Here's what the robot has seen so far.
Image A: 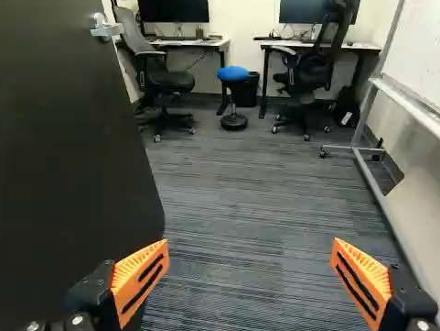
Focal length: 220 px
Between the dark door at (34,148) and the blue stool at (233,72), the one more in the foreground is the dark door.
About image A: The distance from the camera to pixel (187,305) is 95.1 centimetres.
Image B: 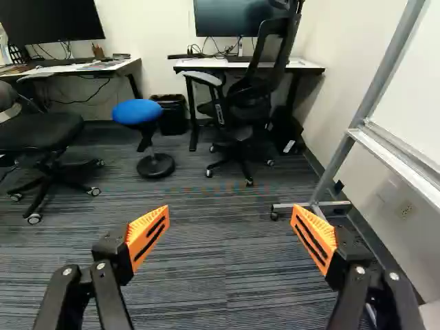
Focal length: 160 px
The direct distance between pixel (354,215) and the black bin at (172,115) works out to 187.6 centimetres.
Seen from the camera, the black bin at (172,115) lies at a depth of 183.1 centimetres.
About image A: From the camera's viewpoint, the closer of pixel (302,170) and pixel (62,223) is pixel (62,223).
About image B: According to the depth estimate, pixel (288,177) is 145.2 centimetres from the camera.
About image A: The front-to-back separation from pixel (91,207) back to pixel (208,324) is 23.5 centimetres.
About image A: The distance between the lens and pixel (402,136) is 160.9 centimetres.
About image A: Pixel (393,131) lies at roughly 174.0 centimetres from the camera.
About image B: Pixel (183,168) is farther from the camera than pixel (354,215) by 42.7 centimetres.
